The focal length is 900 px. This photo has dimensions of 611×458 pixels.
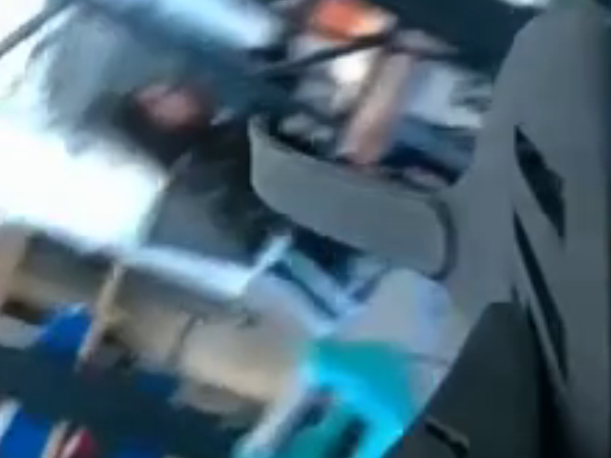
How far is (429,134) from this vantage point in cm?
196.2

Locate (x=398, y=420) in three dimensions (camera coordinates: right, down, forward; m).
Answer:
(0.058, 0.115, 0.546)

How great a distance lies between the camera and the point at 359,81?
6.862 ft

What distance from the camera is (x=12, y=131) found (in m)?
4.941

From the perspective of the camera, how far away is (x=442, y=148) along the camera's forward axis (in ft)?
6.475

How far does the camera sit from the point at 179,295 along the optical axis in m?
5.546

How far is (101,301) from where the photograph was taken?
18.158ft

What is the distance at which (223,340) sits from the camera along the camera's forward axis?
528.6cm

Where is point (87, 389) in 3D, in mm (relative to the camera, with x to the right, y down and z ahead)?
(-150, 114, 681)

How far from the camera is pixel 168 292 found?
555.5cm

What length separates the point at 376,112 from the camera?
1945 mm

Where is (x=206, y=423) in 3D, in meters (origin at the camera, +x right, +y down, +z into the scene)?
(-0.068, 0.142, 0.688)
